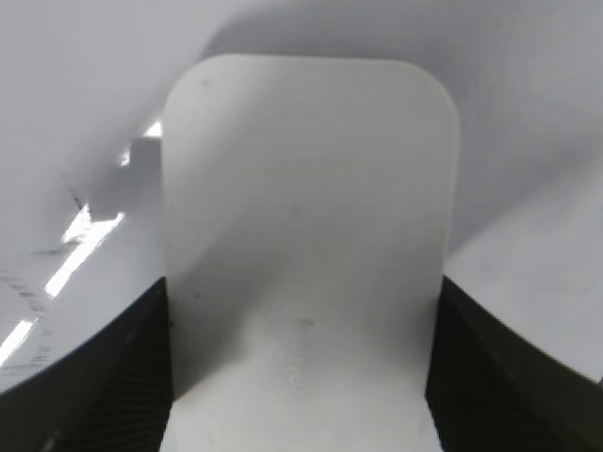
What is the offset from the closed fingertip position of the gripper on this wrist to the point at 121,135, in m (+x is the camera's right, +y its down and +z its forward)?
(-0.047, -0.045, 0.000)

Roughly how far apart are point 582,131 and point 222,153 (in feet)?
0.357

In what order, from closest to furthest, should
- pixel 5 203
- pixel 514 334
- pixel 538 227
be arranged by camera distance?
pixel 514 334 → pixel 5 203 → pixel 538 227

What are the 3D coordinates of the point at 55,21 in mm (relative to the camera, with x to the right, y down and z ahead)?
(-60, -45, 112)

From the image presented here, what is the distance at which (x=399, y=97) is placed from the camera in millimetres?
96

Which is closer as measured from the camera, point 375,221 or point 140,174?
point 375,221

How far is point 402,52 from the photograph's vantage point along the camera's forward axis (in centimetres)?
12.3

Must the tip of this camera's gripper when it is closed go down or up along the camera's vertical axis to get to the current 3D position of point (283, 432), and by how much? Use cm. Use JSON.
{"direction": "down", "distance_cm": 2.9}

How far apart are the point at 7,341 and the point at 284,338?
0.091m

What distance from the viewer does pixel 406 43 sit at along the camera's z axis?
0.123 m

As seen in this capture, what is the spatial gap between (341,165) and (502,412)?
54mm

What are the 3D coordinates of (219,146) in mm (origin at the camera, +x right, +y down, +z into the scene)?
(-18, -13, 97)

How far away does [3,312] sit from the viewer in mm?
136

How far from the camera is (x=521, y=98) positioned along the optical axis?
0.132 meters

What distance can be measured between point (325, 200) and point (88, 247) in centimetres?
7.4

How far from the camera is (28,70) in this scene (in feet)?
0.376

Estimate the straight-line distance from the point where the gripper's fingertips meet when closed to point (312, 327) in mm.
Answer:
17

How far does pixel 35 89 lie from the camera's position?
116 millimetres

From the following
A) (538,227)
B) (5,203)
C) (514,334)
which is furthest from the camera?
(538,227)

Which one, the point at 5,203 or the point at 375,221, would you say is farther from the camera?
the point at 5,203

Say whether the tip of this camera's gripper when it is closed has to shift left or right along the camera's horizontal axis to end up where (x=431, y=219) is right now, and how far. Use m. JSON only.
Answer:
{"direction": "right", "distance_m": 0.029}

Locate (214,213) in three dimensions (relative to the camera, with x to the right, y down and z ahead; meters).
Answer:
(-0.019, 0.001, 0.099)

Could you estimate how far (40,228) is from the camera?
0.128 metres

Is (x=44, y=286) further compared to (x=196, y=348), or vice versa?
(x=44, y=286)

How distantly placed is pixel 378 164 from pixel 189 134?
0.040 metres

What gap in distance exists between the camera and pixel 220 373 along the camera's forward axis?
10.8 centimetres

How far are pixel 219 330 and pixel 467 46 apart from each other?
97mm
